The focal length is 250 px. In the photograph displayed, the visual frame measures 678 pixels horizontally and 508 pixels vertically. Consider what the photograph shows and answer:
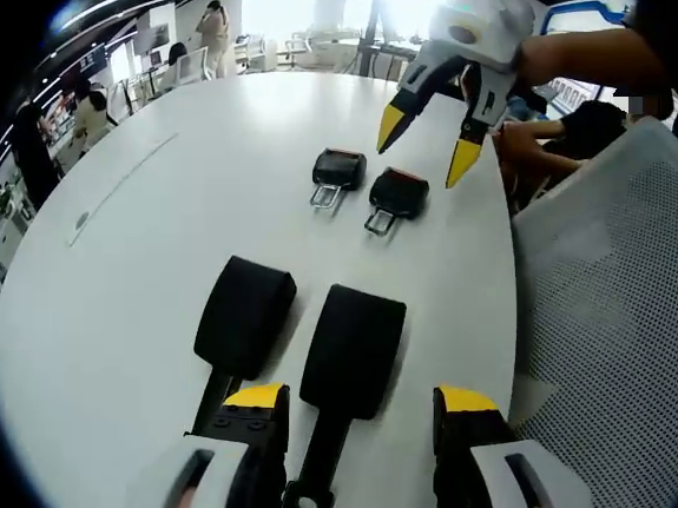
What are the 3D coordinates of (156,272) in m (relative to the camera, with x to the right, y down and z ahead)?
(-0.163, 0.014, 0.177)

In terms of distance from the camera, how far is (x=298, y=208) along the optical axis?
0.22 metres

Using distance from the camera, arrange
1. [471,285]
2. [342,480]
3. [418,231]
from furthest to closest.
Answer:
[418,231] > [471,285] > [342,480]

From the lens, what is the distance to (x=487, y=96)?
0.512 feet

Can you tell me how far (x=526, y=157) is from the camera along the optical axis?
1.784 ft

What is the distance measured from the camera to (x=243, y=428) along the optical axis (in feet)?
0.22

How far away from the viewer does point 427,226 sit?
0.21 meters

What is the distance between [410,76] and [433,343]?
23.0cm

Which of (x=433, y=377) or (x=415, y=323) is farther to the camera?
(x=415, y=323)

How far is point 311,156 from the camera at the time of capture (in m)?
0.27

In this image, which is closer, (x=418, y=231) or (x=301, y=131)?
(x=418, y=231)

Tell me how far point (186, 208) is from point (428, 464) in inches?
11.87

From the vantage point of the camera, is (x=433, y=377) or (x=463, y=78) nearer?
(x=433, y=377)

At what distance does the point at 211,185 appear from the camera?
0.24 m

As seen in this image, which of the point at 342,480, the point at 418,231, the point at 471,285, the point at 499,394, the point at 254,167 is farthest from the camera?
the point at 254,167

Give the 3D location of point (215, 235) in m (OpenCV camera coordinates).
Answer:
(-0.110, -0.018, 0.202)

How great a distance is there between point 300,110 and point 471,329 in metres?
0.39

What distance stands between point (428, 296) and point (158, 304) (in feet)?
0.70

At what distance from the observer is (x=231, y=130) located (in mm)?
322

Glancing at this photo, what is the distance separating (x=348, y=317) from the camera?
0.13 meters

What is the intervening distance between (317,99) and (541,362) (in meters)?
0.50

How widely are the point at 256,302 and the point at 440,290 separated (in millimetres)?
132

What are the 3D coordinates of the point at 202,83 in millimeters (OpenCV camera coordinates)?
(-449, -551, 570)
